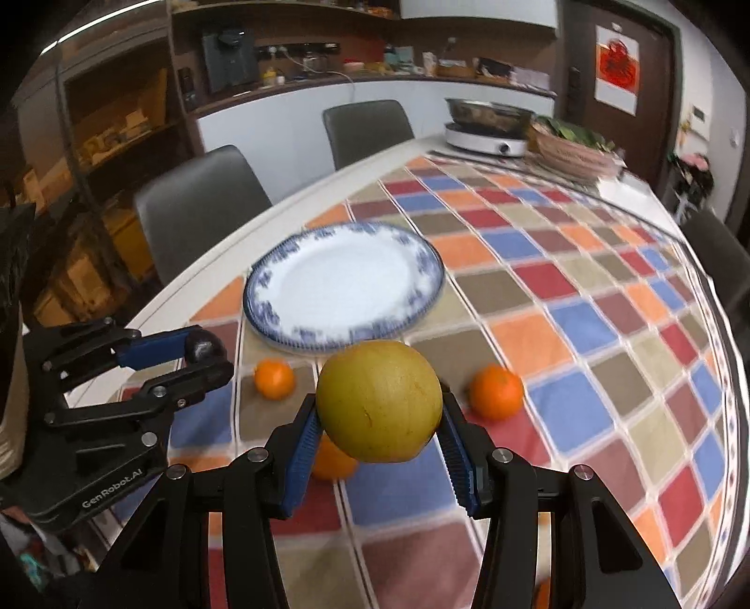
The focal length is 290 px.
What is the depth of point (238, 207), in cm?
71.7
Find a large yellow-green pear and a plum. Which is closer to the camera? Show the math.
Large yellow-green pear: pixel (378, 401), depth ≈ 8.9 cm
Plum: pixel (204, 349), depth ≈ 14.3 cm
Compare the depths: 8.9 < 14.3
Closer to the camera: large yellow-green pear
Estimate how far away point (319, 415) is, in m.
0.102
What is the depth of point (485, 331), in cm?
25.1
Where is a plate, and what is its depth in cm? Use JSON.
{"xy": [345, 286], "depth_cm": 30.2}
